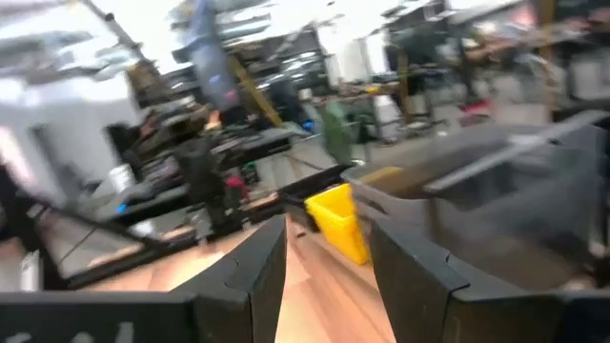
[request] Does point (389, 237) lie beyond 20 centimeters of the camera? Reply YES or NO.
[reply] NO
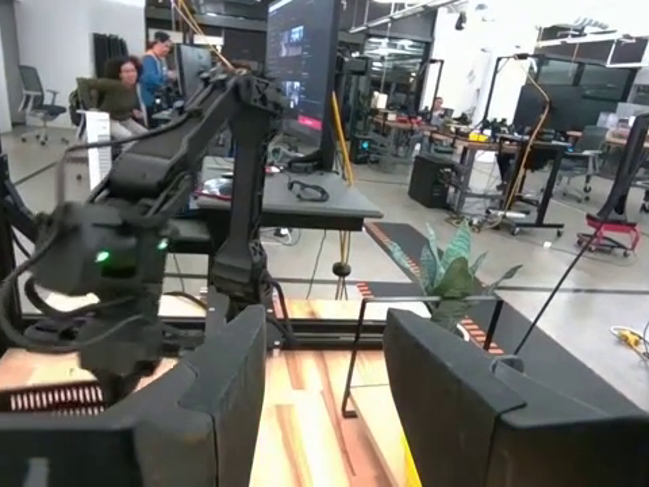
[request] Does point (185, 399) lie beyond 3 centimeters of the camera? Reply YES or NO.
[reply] YES
